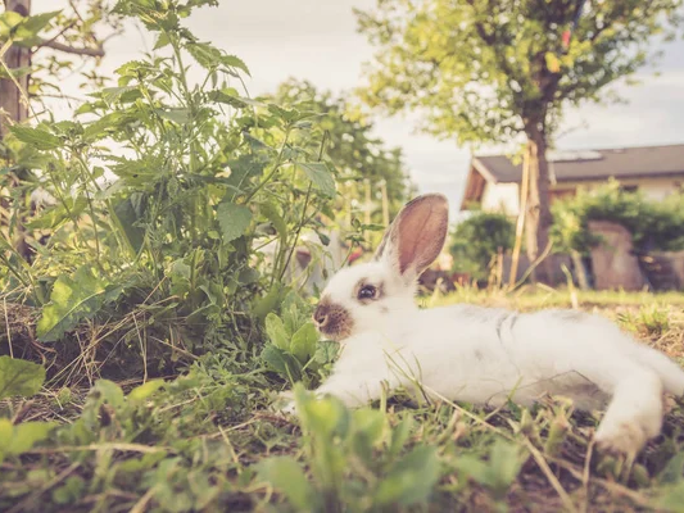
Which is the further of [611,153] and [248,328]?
[611,153]

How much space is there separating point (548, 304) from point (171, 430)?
485 cm

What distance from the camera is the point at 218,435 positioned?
58.9 inches

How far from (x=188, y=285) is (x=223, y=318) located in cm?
23

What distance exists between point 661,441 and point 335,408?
0.88 metres

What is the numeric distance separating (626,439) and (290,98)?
616cm

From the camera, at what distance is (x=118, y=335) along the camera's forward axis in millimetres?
2261

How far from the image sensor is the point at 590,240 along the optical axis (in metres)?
11.9

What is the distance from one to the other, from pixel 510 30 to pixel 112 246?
472 inches

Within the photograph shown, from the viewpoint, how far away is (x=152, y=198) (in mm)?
2195

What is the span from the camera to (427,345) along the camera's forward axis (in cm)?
176

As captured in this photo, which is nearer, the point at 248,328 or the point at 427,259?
the point at 427,259

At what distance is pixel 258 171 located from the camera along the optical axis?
232cm

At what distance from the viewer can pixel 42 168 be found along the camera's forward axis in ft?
8.32

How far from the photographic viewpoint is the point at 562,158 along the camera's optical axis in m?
27.6

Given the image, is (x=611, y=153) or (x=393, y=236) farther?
(x=611, y=153)

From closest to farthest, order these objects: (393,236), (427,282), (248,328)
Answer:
1. (393,236)
2. (248,328)
3. (427,282)

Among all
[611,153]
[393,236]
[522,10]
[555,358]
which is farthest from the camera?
[611,153]

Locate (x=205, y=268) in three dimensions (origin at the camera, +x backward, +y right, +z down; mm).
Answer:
(-2408, -558, 50)

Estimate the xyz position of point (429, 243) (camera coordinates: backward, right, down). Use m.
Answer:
(-2.13, 0.32, -0.05)

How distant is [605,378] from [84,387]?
175cm

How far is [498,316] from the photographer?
6.22 ft

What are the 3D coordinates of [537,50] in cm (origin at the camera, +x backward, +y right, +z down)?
(-1200, 405, -428)
